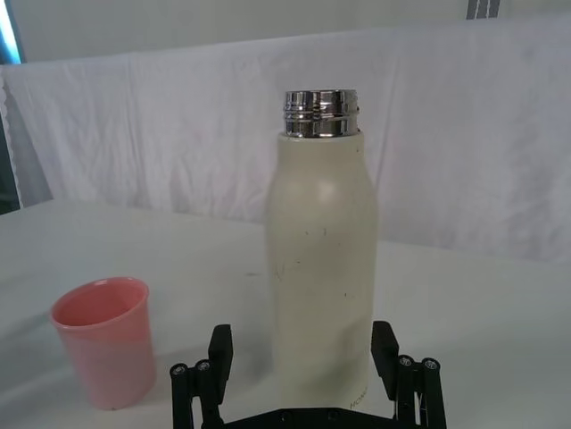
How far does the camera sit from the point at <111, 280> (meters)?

0.292

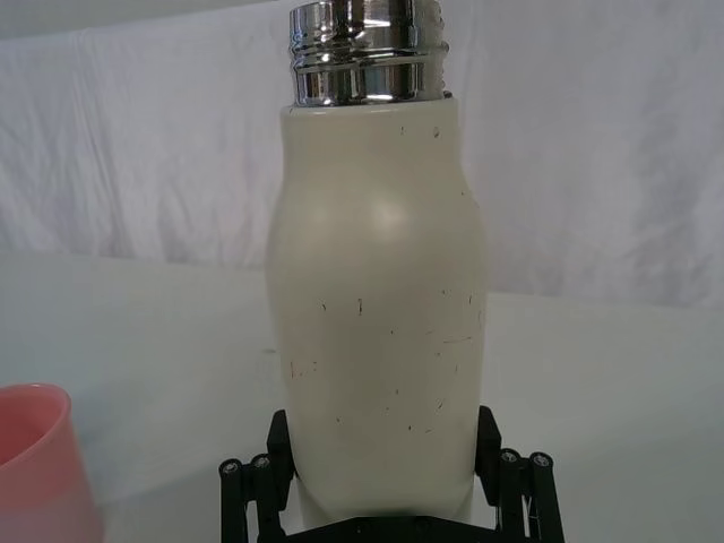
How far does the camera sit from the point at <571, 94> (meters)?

0.443

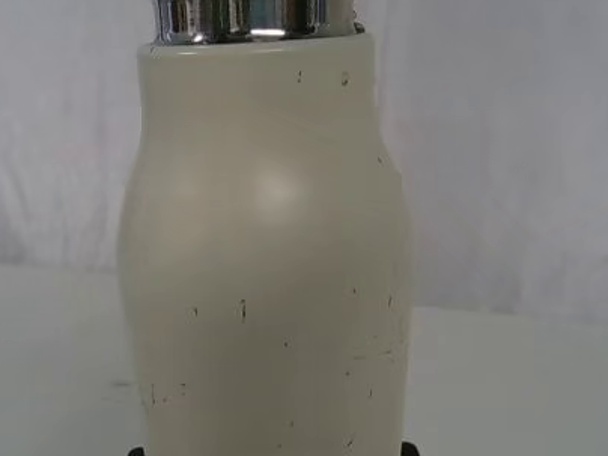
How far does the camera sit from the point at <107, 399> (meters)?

0.363

